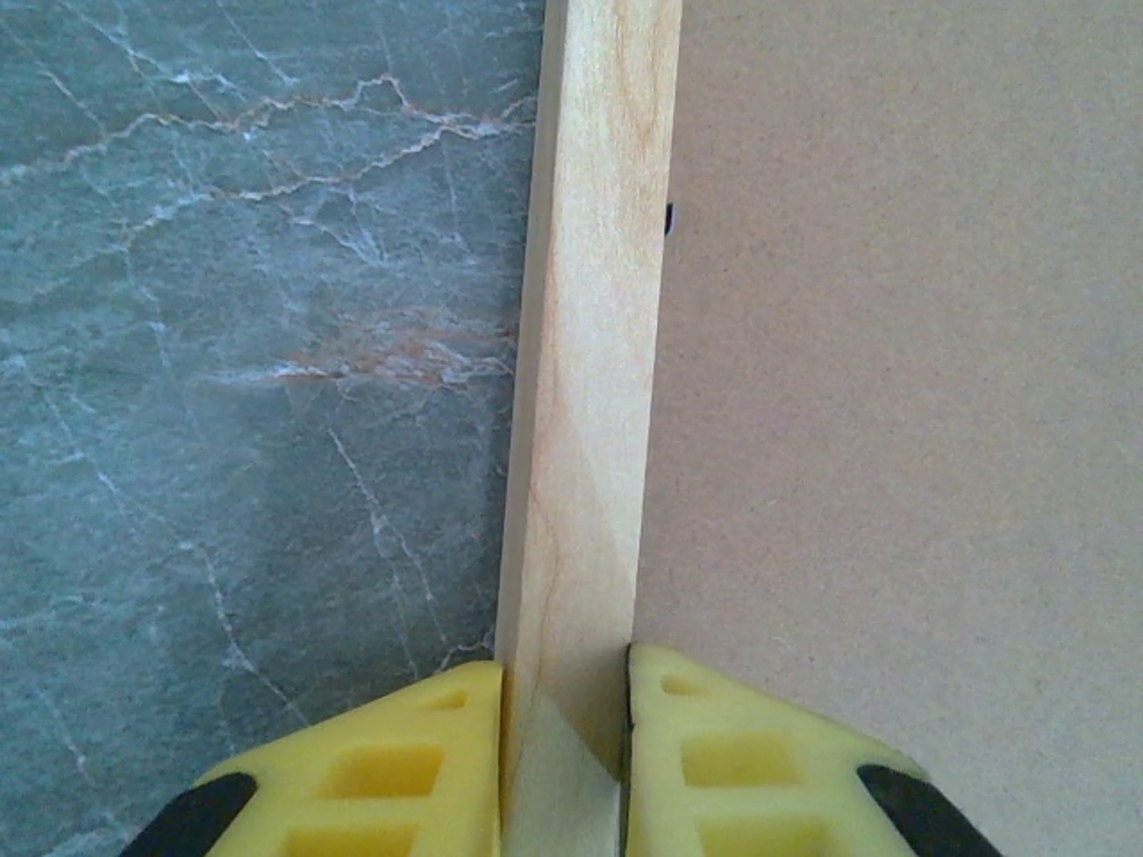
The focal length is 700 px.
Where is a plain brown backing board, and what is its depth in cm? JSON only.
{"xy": [895, 513], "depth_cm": 11.9}
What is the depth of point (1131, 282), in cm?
13.6
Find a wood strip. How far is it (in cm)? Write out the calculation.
Pixel: (593, 266)
Opposite edges: (512, 421), (648, 432)
Apparent size = sqrt((648 - 512)^2 + (432 - 421)^2) = 136 px
True size ≈ 1.9 cm
Distance = focal length * true size / apparent size = 700 * 1.9 / 136 = 9.8 cm
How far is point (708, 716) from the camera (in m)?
0.072
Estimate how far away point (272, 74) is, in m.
0.090
